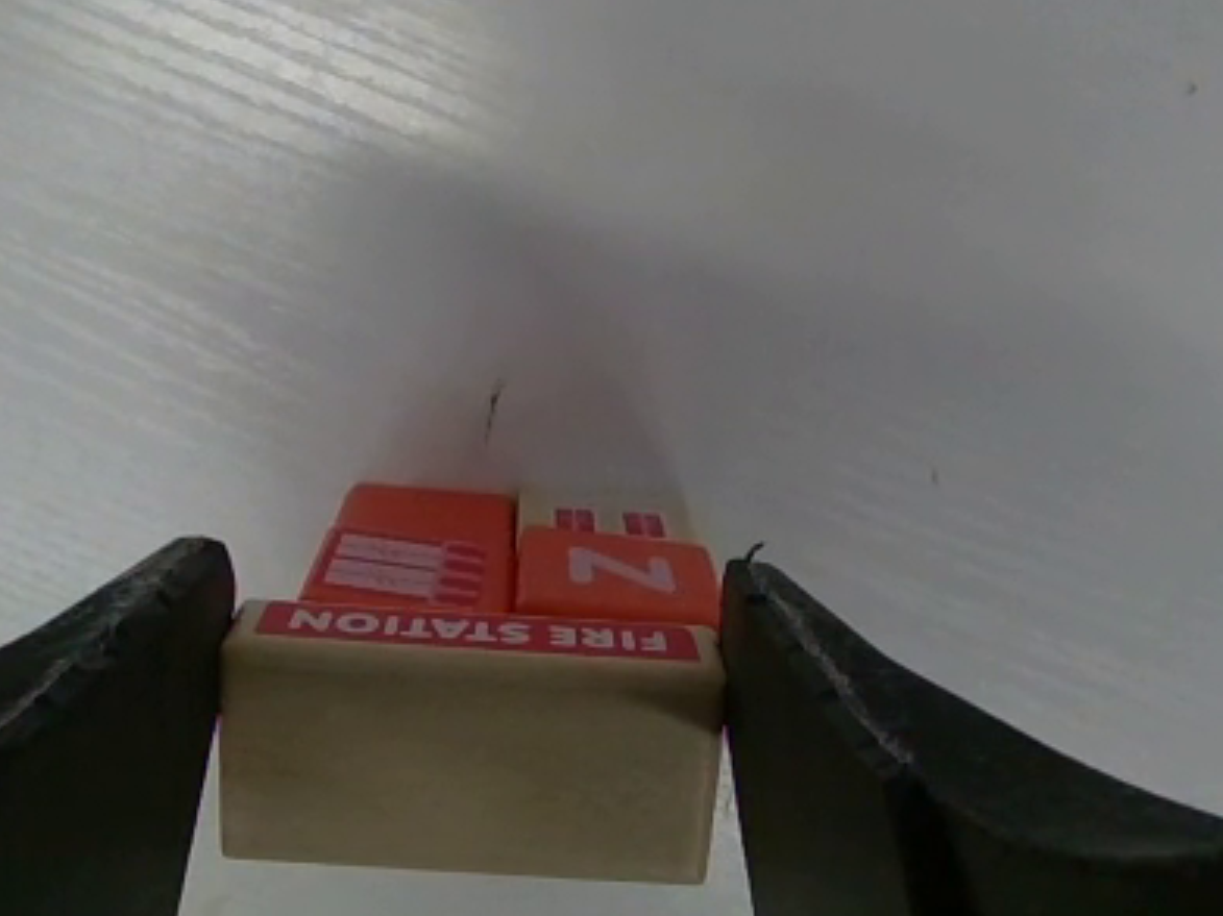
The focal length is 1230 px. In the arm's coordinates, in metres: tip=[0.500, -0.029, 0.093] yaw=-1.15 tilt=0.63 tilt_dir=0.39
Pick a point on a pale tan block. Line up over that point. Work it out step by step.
Pale tan block: pixel (608, 508)
Spot straight below the gripper: (472, 580)
Offset right in the image ≈ 0.022 m
Offset up in the image ≈ -0.012 m, after correcting for the viewing angle (in raw pixels, the point is above the landing spot)
Image right, in the arm's axes = (cos(yaw), sin(yaw)) = (cos(-1.15), sin(-1.15)) = (0.408, -0.913)
Image up, in the arm's axes = (-sin(yaw), cos(yaw)) = (0.913, 0.408)
Move = offset right × image right + offset up × image up = 0.022 × (0.408, -0.913) + (-0.012) × (0.913, 0.408) = (-0.002, -0.025) m
New position = tip + move = (0.500, -0.029) + (-0.002, -0.025) = (0.498, -0.054) m
Distance to move = √((-0.002)² + (-0.025)²) = 0.025 m
Lined up before moving (within 0.02 m)? 0.025 ≥ 0.02, so no
